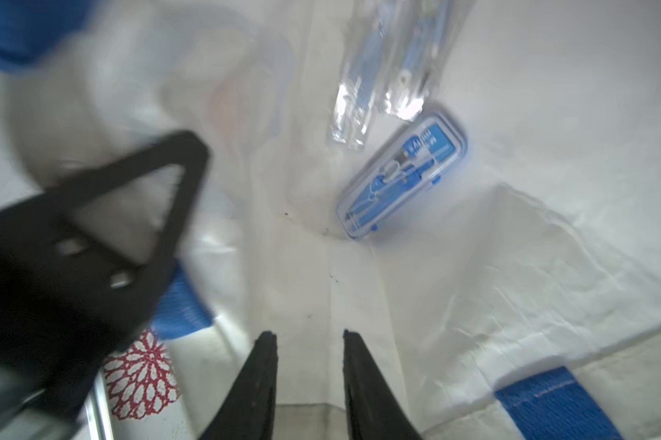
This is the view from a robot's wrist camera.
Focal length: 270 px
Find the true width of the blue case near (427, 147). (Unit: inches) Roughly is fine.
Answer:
2 inches
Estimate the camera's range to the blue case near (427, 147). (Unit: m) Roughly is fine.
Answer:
0.23 metres
